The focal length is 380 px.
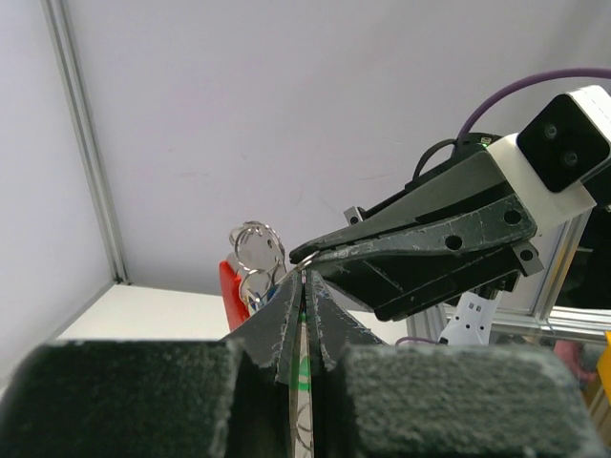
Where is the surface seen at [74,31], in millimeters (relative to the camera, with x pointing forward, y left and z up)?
(721, 450, 393)

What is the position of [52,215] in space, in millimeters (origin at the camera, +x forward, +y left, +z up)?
(759, 518, 36)

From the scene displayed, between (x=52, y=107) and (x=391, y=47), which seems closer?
(x=391, y=47)

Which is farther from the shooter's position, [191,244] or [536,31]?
[191,244]

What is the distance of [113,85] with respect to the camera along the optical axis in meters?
0.755

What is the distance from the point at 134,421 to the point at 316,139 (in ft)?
2.372

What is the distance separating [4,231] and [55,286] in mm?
168

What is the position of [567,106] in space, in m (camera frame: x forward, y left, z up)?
(0.183, -0.129, 0.063)

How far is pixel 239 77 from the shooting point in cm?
69.9

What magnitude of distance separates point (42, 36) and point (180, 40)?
26.8 cm

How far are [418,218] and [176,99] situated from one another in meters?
0.684

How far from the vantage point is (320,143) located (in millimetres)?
728

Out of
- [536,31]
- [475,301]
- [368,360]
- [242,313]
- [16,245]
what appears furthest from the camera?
[16,245]

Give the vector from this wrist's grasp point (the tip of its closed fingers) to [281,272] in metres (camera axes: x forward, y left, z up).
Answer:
(0.019, 0.011, 0.000)

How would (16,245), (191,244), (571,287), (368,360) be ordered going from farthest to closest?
(571,287) → (191,244) → (16,245) → (368,360)

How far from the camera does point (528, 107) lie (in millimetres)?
649

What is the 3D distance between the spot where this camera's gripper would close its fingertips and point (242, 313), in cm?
4.2

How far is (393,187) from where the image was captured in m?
0.739

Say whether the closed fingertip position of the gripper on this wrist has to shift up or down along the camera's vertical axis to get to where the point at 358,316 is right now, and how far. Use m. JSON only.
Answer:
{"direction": "down", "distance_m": 0.166}

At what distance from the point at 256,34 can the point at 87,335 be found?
67.5cm

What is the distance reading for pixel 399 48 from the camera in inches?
24.88

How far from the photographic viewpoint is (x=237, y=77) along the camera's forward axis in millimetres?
700

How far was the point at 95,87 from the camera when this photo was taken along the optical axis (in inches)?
30.10

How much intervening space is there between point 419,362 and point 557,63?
76.1 centimetres

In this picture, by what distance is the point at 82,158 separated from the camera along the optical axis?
825 millimetres

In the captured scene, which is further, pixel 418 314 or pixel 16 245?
pixel 418 314

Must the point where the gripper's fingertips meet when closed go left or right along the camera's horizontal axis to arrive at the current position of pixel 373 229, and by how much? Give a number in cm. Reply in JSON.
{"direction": "right", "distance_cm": 3.3}
